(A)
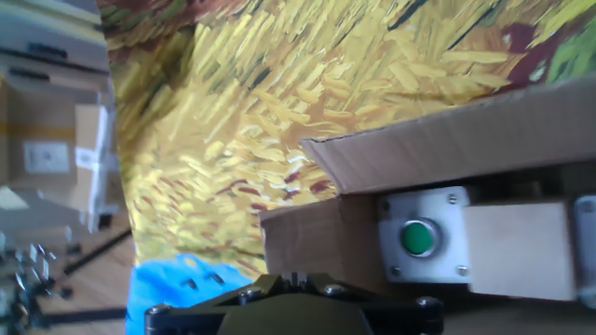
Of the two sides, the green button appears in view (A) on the right.
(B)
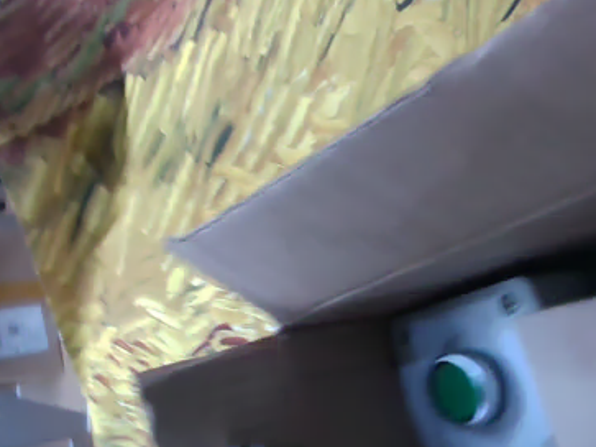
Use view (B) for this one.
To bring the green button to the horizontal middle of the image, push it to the left.
